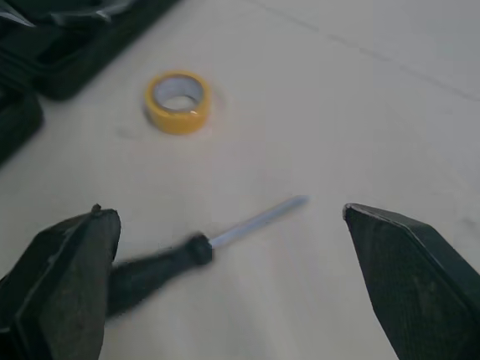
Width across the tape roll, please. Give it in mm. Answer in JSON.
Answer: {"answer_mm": 46}
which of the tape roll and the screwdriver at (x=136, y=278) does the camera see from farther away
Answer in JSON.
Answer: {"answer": "tape roll"}
